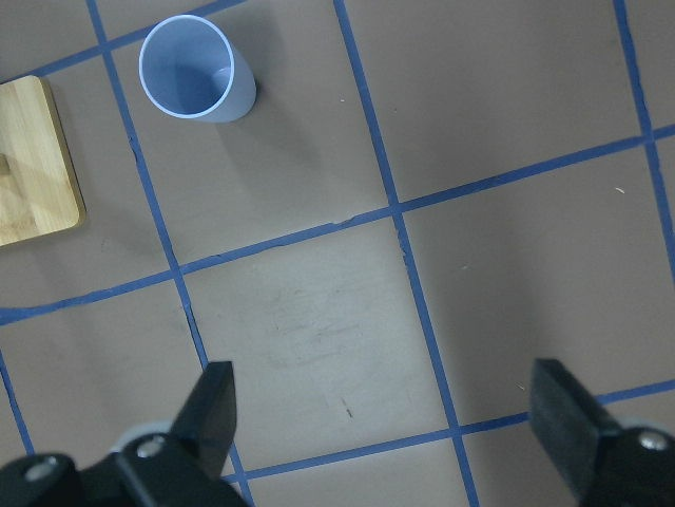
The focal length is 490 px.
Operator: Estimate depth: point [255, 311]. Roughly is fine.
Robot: Approx. 516 millimetres.
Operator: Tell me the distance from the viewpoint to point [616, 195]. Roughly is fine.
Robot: Approx. 461 millimetres.
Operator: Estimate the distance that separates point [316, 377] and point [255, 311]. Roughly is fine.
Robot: Approx. 95 millimetres.
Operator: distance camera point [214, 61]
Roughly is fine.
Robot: Approx. 472 millimetres.
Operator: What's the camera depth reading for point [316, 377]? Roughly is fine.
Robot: Approx. 518 millimetres.
